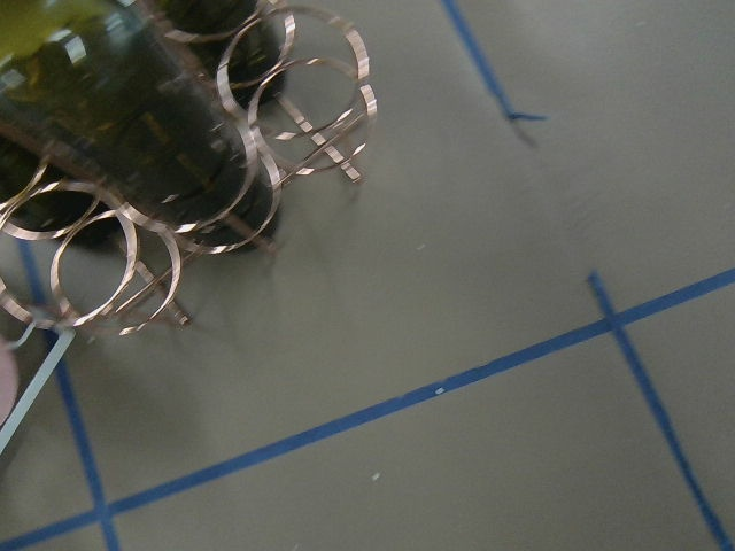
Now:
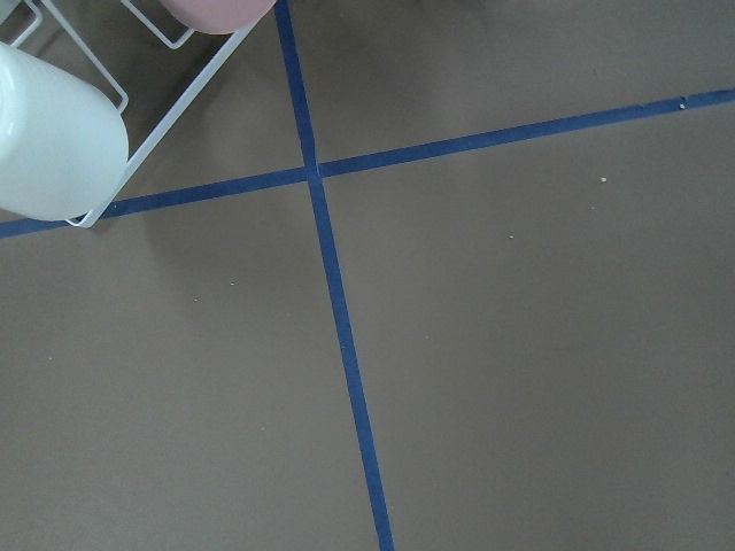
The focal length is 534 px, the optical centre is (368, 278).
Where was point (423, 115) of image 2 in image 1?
[194, 443]
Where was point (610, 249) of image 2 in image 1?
[390, 546]
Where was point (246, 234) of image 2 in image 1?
out of view
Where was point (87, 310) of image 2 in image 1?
out of view
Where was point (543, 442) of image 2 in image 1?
out of view
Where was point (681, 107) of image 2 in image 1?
[437, 392]
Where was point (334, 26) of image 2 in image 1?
[110, 377]
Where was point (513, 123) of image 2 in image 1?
[278, 436]
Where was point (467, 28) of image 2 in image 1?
[226, 356]
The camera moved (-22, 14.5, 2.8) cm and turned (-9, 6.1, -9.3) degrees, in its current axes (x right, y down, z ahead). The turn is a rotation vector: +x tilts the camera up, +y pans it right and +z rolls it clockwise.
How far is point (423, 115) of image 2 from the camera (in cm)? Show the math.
Same point in image 1: (194, 443)
Lens distortion: small
Corrected for the turn = (194, 443) rotated by (9, -6.1, 9.3) degrees = (117, 325)
Shift in x = 117 − 423 = -306 px
Pixels from centre = 117 − 368 = -251 px
Depth = (focal length × move right − pixels from centre × move ahead) ÷ shift = (534 × (-22) − (-251) × 2.8) ÷ (-306) = (-11748 − (-702.8)) ÷ (-306) = -11045.2 ÷ (-306) = 36.1 cm
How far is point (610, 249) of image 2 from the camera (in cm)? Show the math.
Same point in image 1: (390, 546)
Lens distortion: small
Corrected for the turn = (390, 546) rotated by (9, -6.1, 9.3) degrees = (299, 445)
Shift in x = 299 − 610 = -311 px
Pixels from centre = 299 − 368 = -69 px
Depth = (focal length × move right − pixels from centre × move ahead) ÷ shift = (534 × (-22) − (-69) × 2.8) ÷ (-311) = (-11748 − (-193.2)) ÷ (-311) = -11554.8 ÷ (-311) = 37.2 cm
